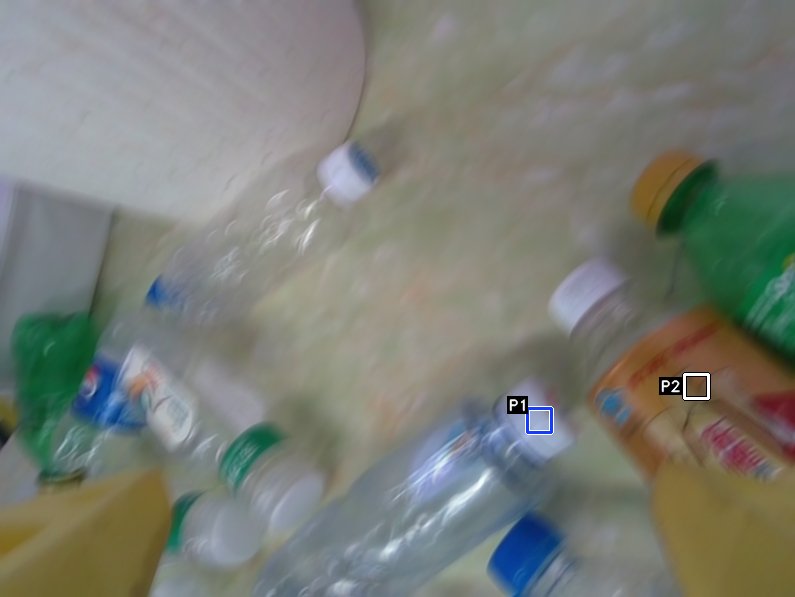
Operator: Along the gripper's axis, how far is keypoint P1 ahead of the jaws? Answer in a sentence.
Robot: The approach depth from the fingertips to keypoint P1 is about 83 millimeters.
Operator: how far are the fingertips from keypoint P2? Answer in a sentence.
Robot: Keypoint P2 sits 108 millimeters from the gripper's fingertips.
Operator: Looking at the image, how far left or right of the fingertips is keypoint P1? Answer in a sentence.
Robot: The off-center distance of keypoint P1 from the gripper centerline is 53 millimeters to the right.
